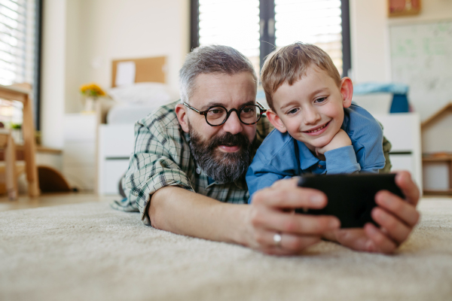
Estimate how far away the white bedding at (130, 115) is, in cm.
254.5
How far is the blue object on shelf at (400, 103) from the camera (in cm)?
233.6
